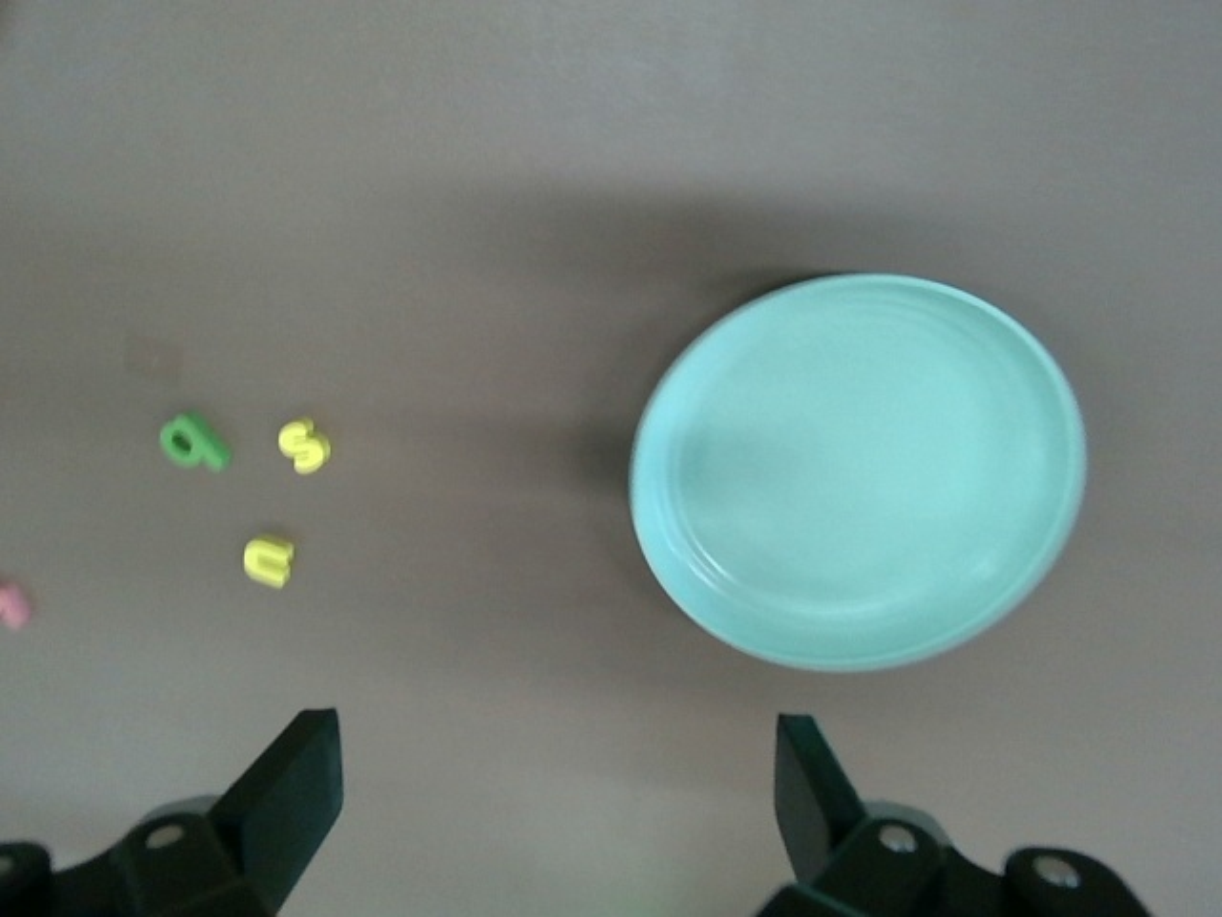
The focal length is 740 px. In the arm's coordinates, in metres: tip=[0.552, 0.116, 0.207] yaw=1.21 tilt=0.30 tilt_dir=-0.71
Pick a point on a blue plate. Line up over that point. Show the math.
Blue plate: at (860, 457)
Where the gripper would land: (634, 415)
Error right in the picture ≈ 0.107 m
Error up in the picture ≈ -0.017 m
Picture right, in the arm's axes = (cos(yaw), sin(yaw)) = (cos(1.21), sin(1.21)) = (0.353, 0.936)
Picture up, in the arm's axes = (-sin(yaw), cos(yaw)) = (-0.936, 0.353)
Move = error right · picture right + error up · picture up = 0.107 · (0.353, 0.936) + (-0.017) · (-0.936, 0.353) = (0.054, 0.094) m
Target = tip + move = (0.552, 0.116) + (0.054, 0.094) = (0.606, 0.210) m
Distance to move = √(0.054² + 0.094²) = 0.108 m
Lined up to begin with (within 0.02 m)? 0.108 ≥ 0.02, so no
